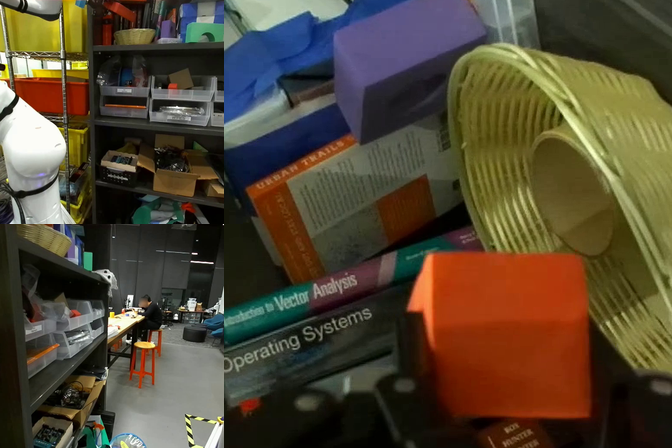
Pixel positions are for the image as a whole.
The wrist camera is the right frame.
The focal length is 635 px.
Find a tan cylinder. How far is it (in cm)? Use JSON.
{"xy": [571, 192], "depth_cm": 33.0}
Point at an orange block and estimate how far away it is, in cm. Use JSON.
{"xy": [511, 329], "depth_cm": 14.8}
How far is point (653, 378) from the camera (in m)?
0.131
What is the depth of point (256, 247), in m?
0.669
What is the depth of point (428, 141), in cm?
45.7
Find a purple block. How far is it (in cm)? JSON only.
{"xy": [403, 66], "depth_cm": 32.9}
